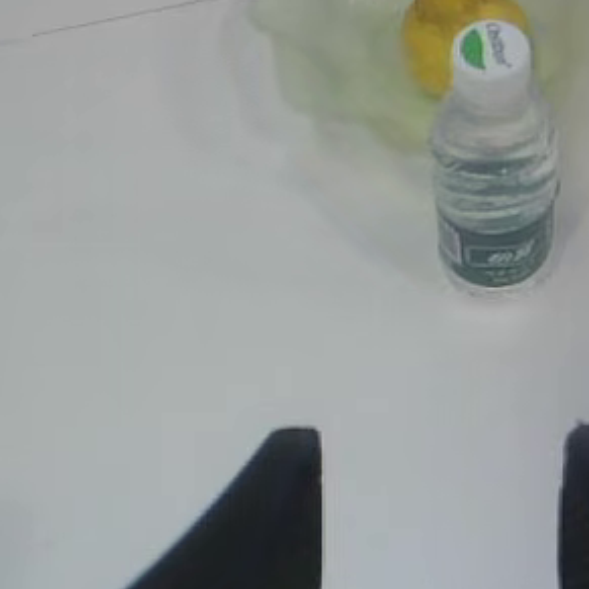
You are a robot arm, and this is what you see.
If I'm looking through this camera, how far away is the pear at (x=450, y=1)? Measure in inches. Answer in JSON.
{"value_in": 21.3}

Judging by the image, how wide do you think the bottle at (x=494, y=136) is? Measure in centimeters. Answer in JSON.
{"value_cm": 5.4}

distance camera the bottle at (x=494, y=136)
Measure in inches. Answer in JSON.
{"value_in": 16.1}

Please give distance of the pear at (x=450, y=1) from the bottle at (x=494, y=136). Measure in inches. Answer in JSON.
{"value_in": 6.2}

